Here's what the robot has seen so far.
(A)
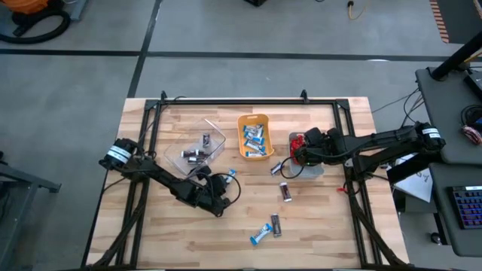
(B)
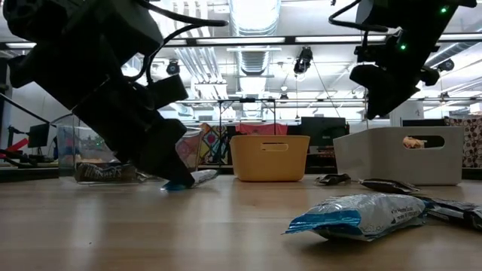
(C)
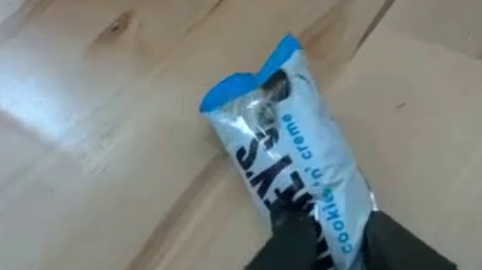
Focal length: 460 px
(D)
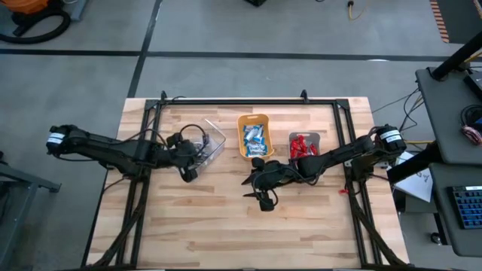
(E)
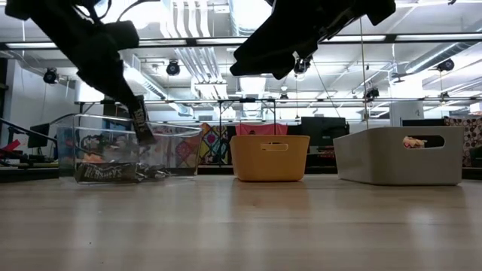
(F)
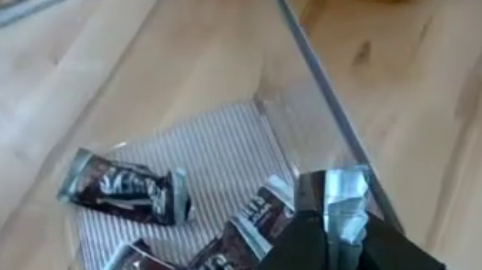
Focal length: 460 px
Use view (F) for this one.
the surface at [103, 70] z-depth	304 mm.
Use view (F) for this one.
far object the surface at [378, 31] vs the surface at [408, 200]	The surface at [378, 31].
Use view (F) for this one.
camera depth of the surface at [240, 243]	222 mm.
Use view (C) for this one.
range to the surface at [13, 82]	170 mm.
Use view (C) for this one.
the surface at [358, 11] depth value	149 mm.
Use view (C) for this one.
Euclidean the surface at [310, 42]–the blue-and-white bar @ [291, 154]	56 mm.
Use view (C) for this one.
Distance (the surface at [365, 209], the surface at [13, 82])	132 mm.
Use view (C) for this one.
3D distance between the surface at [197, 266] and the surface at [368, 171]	51 mm.
